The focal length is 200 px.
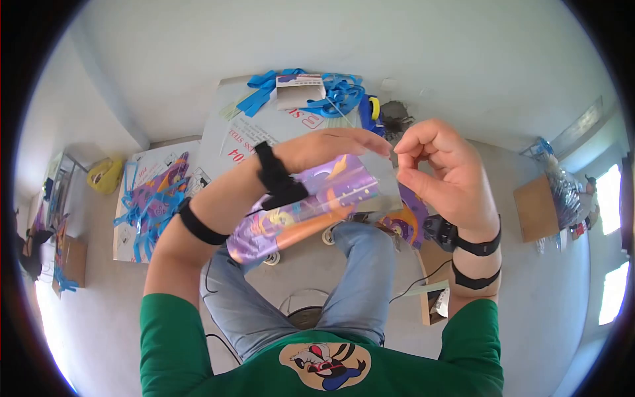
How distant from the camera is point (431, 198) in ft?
0.537

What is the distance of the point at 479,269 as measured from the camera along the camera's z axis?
0.224m

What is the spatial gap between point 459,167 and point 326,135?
161 mm

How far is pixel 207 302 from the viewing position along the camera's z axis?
1.598 ft

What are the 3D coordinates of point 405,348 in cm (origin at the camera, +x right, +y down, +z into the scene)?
(47.7, 86.1, 90.6)

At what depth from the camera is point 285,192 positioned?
293mm

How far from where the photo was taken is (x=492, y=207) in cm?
15.1

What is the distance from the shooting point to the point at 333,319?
50.5 centimetres

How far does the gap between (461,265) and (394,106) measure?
123.0cm

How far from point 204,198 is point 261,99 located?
76.2 centimetres

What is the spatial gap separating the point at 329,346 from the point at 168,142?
1550mm

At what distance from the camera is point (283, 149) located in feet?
0.805

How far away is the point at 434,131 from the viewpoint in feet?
0.444

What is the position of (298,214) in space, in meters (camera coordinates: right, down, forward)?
(-0.043, 0.017, 0.329)

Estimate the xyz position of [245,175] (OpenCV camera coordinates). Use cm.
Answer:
(-9.8, -3.5, 23.7)

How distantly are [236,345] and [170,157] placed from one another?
1.183 m

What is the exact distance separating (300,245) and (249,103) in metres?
0.747

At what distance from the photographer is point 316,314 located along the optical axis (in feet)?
1.922
